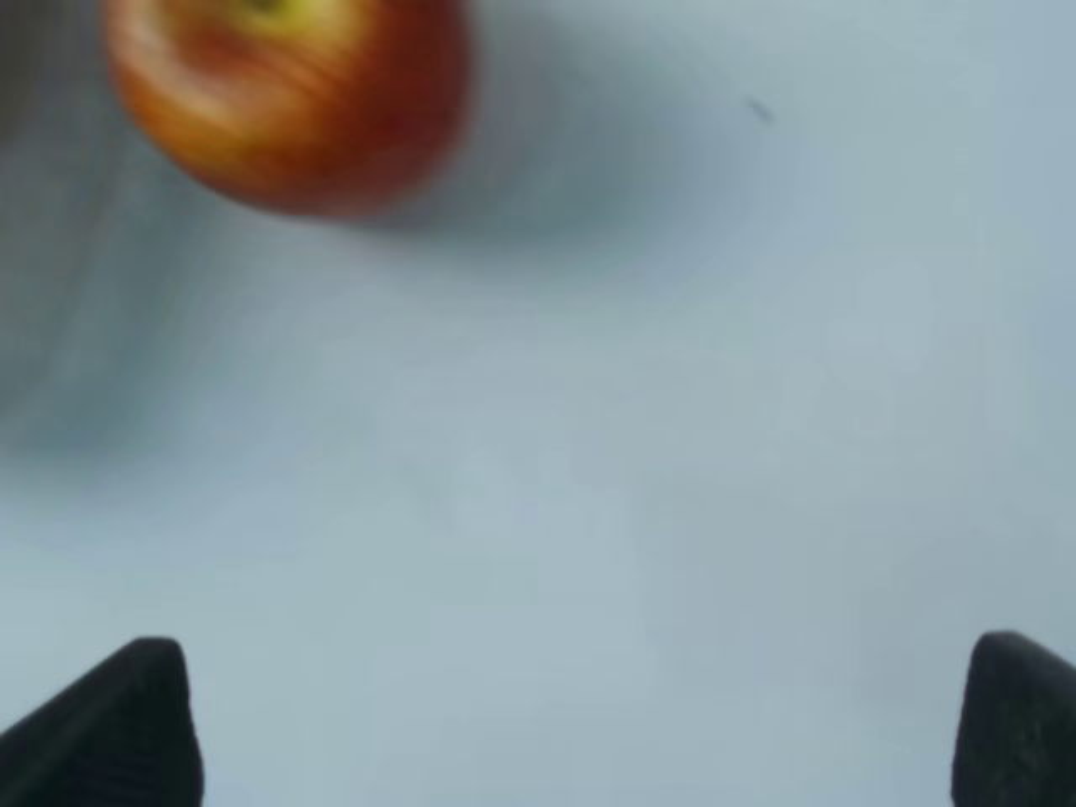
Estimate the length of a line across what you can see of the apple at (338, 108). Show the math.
Real span ~ 7.2 cm
Opposite edges: (126, 108), (464, 108)
Span in the image = 464 - 126 = 338 px
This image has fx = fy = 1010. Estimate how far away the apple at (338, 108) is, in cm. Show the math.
Depth = focal length * real span / span in the image = 1010 * 7.2 / 338 = 21.5 cm
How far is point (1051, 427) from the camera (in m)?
0.267
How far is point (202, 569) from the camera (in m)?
0.276
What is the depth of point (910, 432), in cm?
26.9
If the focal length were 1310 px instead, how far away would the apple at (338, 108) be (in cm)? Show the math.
Depth = focal length * real span / span in the image = 1310 * 7.2 / 338 = 27.9 cm
